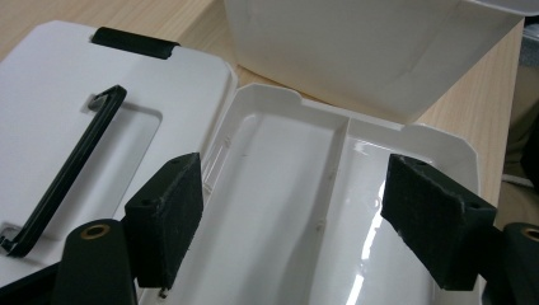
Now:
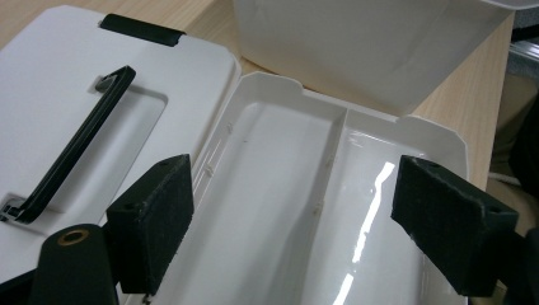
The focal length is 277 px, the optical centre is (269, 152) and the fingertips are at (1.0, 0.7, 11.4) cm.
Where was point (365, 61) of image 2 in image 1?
[366, 69]
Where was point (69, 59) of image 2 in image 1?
[61, 77]
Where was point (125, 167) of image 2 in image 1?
[123, 184]
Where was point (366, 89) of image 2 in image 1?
[369, 97]
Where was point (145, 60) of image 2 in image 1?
[138, 75]
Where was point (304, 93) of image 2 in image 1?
[303, 103]
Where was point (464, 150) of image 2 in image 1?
[475, 159]
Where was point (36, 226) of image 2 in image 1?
[32, 256]
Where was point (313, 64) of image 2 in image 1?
[312, 72]
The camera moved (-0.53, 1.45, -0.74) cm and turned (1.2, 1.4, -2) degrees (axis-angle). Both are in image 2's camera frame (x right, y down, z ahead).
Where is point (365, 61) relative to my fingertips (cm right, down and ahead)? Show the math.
In image 1: (366, 69)
Lens distortion: small
Without the rotation = (366, 69) rotated by (-1.2, -1.4, 2) degrees = (361, 79)
Parallax in y = 79 - 61 = 18 px
Pixels from centre = 79 - 152 = -73 px
Depth = (focal length × move down - pixels from centre × move ahead) / parallax = (277 × 1.45 - (-73) × (-0.74)) / 18 = (401.65 - 54.02) / 18 = 347.63 / 18 = 19.3 cm
Right of the camera = (x - centre x) × depth / focal length = (365 - 269) × 19.3 / 277 = 6.7 cm
Down from the camera = (y - centre y) × depth / focal length = (61 - 152) × 19.3 / 277 = -6.3 cm
From the fingertips = (right, down, depth) - fingertips = (6.7, -6.3, 19.3) - (1.0, 0.7, 11.4) = (5.7, -7.0, 7.9) cm
Between the fingers? no
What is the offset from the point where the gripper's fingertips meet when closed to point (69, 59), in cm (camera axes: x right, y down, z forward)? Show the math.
In image 1: (61, 77)
Lens distortion: small
Without the rotation = (61, 77) rotated by (-1.2, -1.4, 2) degrees = (54, 74)
Parallax in x = 54 - 69 = -15 px
Pixels from centre = 54 - 269 = -215 px
Depth = (focal length × move right - pixels from centre × move ahead) / parallax = (277 × (-0.53) - (-215) × (-0.74)) / (-15) = (-146.81 - 159.1) / (-15) = -305.91 / (-15) = 20.4 cm
Right of the camera ≈ -14.9 cm
Down from the camera ≈ -7.0 cm
From the fingertips = (right, down, depth) - fingertips = (-14.9, -7.0, 20.4) - (1.0, 0.7, 11.4) = (-15.9, -7.7, 9.0) cm
Between the fingers? no
